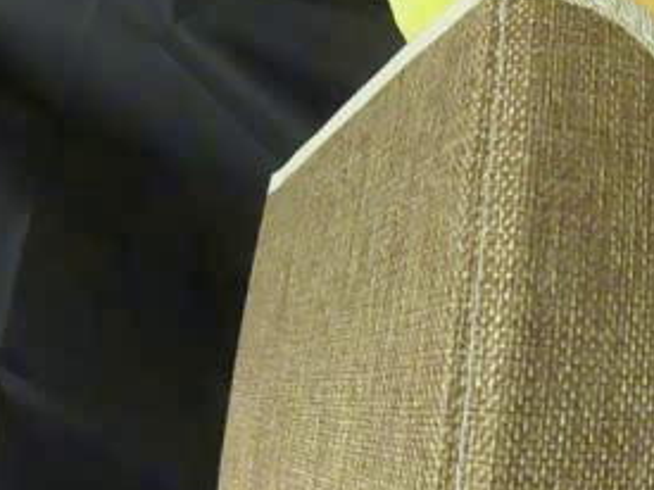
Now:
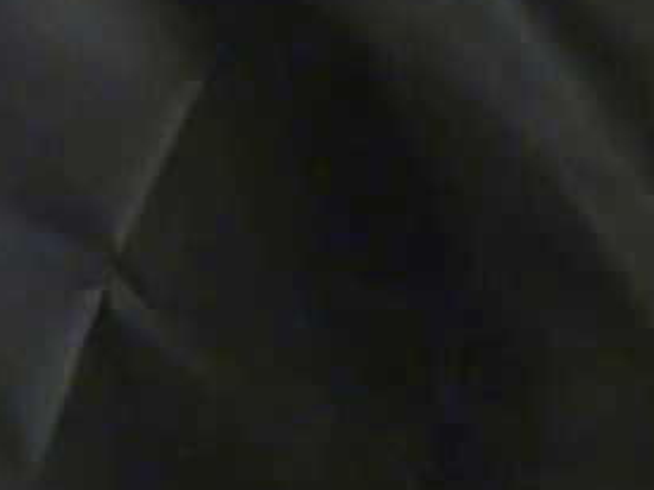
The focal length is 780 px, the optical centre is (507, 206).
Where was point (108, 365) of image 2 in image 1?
[12, 431]
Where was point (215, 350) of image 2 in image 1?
[87, 408]
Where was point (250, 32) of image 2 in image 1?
[58, 160]
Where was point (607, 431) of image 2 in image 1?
hidden
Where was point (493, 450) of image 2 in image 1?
hidden
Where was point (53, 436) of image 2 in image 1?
out of view
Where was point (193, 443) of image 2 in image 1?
[90, 482]
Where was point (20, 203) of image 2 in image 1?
out of view
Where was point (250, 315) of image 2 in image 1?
[107, 376]
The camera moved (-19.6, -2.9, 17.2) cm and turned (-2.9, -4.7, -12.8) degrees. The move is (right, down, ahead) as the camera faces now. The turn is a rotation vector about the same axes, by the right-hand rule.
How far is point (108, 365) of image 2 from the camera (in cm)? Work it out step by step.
In image 1: (12, 431)
Lens distortion: too large to triangulate
Depth by eye ≈ 60.4 cm
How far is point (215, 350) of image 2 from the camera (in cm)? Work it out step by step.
In image 1: (87, 408)
Lens distortion: too large to triangulate
Depth by eye ≈ 65.1 cm
